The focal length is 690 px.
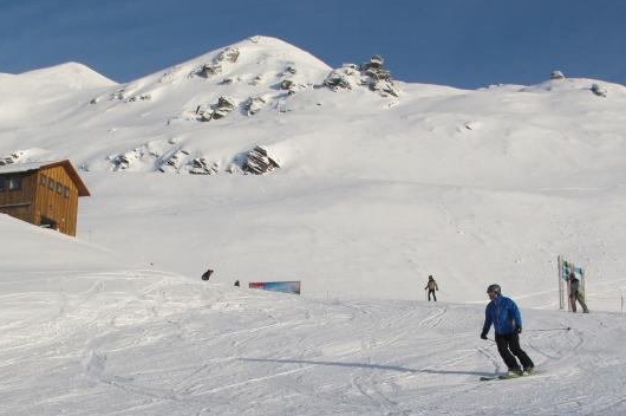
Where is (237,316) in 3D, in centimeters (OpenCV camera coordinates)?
(-191, 276, 1761)

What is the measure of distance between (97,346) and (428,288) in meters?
18.2

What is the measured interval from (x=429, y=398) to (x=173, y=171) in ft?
228

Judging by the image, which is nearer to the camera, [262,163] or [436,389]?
[436,389]

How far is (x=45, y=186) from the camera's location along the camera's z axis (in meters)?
37.3

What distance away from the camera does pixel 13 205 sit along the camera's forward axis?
36803mm

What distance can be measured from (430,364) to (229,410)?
381 cm

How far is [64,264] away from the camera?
2454 centimetres

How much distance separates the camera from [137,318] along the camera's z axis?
1711 centimetres

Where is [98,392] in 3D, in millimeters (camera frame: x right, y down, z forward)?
(-3114, 2685, 9970)

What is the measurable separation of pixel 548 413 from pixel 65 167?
36.9 m

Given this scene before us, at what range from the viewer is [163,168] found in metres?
78.3

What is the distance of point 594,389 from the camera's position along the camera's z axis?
27.3 feet

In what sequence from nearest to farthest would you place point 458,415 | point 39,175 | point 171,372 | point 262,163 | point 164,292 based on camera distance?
point 458,415, point 171,372, point 164,292, point 39,175, point 262,163

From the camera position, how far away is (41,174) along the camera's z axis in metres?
37.0

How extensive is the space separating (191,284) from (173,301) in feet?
9.27

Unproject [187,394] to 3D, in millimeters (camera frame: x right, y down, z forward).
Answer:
(-1759, 2602, 9619)

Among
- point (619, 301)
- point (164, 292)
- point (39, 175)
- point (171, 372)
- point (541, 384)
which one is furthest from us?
point (39, 175)

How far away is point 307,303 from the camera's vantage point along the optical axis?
20.5m

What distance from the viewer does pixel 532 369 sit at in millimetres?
9763

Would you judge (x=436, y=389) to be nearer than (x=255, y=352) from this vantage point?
Yes

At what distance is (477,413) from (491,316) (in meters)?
3.03

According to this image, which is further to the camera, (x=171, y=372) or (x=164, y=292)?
(x=164, y=292)
